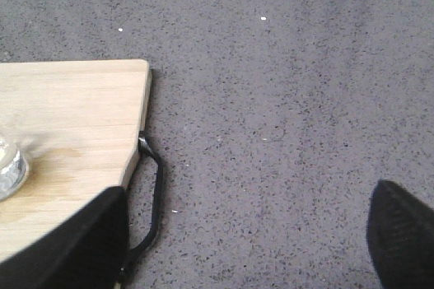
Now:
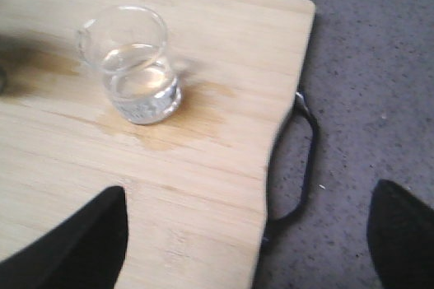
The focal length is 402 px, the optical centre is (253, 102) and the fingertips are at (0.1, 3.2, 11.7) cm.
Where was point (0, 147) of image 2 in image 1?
out of view
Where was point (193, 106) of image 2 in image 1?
[42, 174]
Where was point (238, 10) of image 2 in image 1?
[78, 81]
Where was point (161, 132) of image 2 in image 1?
[12, 205]
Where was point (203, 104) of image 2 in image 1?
[51, 169]
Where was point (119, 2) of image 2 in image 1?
out of view
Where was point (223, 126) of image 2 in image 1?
[72, 183]
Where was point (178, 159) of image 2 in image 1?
[30, 224]
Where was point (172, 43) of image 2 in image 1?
[16, 123]
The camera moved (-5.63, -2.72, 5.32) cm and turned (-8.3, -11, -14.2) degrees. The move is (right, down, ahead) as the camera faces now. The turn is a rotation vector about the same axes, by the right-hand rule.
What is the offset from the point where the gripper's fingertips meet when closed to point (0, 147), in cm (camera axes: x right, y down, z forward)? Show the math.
In image 1: out of view, so can't triangulate
Depth by eye: about 25.0 cm
Right of the camera: about -15.5 cm
Down from the camera: about 2.8 cm
Offset = (right, down, depth) - fingertips = (-15.5, 2.8, 25.0) - (0.1, 3.2, 11.7) = (-15.6, -0.4, 13.3) cm
Would the fingertips close on that exact spot? no
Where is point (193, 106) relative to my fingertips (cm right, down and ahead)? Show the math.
In image 1: (42, 174)
Lens distortion: small
Corrected for the turn = (42, 174) rotated by (8.3, 11, 14.2) degrees = (130, 72)
Disparity in x = 130 - 193 = -63 px
Pixels from centre = 130 - 253 = -123 px
Depth = (focal length * move right - pixels from centre * move ahead) / disparity = (402 * (-5.63) - (-123) * 5.32) / (-63) = (-2263.26 - (-654.36)) / (-63) = -1608.9 / (-63) = 25.5 cm
Right of the camera = (x - centre x) * depth / focal length = (193 - 253) * 25.5 / 402 = -3.8 cm
Down from the camera = (y - centre y) * depth / focal length = (106 - 102) * 25.5 / 402 = 0.3 cm
Offset = (right, down, depth) - fingertips = (-3.8, 0.3, 25.5) - (0.1, 3.2, 11.7) = (-3.9, -2.9, 13.8) cm
Would the fingertips close on that exact spot? no
